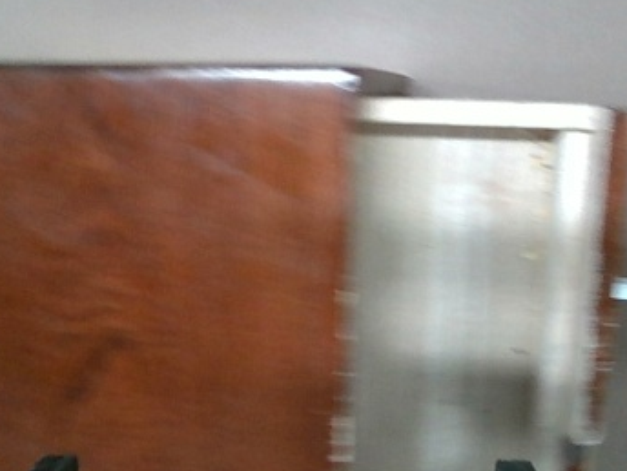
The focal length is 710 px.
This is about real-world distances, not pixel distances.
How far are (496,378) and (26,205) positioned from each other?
0.228m

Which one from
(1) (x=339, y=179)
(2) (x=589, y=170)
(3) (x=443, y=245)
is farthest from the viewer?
(3) (x=443, y=245)

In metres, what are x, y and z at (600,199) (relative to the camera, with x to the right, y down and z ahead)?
(0.125, -0.016, 0.304)

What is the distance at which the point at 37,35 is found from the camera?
20.23 inches

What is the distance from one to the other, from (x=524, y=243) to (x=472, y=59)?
0.175m

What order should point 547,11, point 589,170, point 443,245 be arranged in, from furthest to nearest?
point 547,11 > point 443,245 > point 589,170

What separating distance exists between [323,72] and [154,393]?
15.6 centimetres

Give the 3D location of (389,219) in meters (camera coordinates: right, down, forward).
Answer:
(0.035, -0.007, 0.327)

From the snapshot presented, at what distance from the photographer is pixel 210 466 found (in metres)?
0.312

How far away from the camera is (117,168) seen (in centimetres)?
29.3

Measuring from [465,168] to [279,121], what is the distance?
9.5 centimetres

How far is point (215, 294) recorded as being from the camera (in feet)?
0.968

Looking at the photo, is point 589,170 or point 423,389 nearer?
point 589,170

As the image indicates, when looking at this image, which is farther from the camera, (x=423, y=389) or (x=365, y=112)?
(x=423, y=389)

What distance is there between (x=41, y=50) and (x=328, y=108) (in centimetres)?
33.2

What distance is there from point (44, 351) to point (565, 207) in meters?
0.240

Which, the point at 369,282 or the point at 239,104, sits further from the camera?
the point at 369,282

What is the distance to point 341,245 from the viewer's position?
11.01 inches

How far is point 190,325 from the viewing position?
30.0 centimetres

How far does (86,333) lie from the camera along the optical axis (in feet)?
1.023

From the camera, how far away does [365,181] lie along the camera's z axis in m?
0.306

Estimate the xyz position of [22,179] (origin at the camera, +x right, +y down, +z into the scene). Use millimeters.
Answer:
(-124, -24, 304)

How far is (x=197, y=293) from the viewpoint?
0.974 feet
